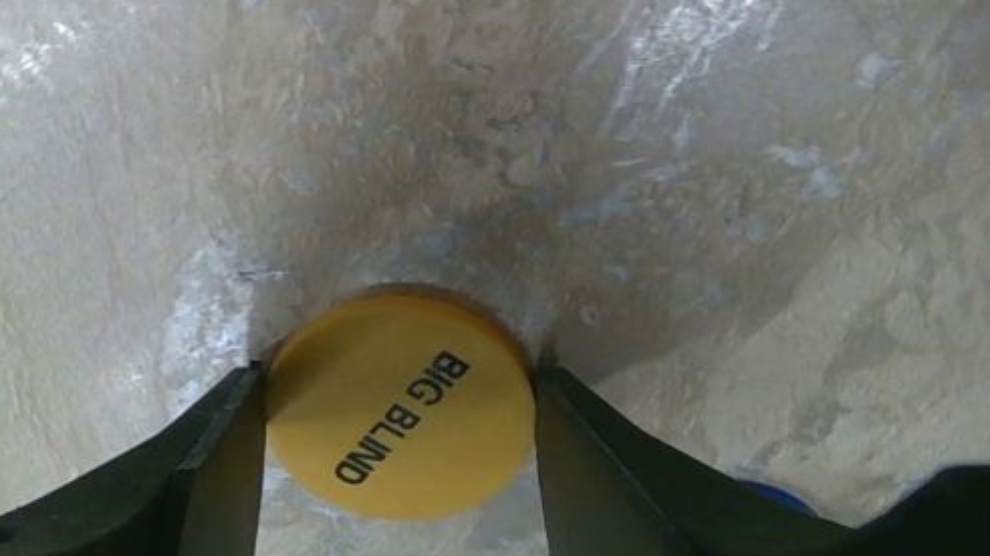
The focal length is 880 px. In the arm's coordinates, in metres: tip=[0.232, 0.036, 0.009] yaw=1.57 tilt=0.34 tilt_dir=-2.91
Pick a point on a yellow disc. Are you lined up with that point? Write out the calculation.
Yellow disc: at (402, 387)
Where the gripper would land: (403, 375)
Gap right in the image ~ 0.000 m
Gap up in the image ~ -0.003 m
Image right, in the arm's axes = (cos(yaw), sin(yaw)) = (cos(1.57), sin(1.57)) = (0.001, 1.000)
Image up, in the arm's axes = (-sin(yaw), cos(yaw)) = (-1.000, 0.001)
Move = gap right * image right + gap up * image up = 0.000 * (0.001, 1.000) + (-0.003) * (-1.000, 0.001) = (0.003, 0.000) m
New position = tip + move = (0.232, 0.036) + (0.003, 0.000) = (0.235, 0.036) m
Distance to move = sqrt(0.003**2 + 0.000**2) = 0.003 m
Lined up (within 0.02 m)? 0.003 < 0.02, so yes
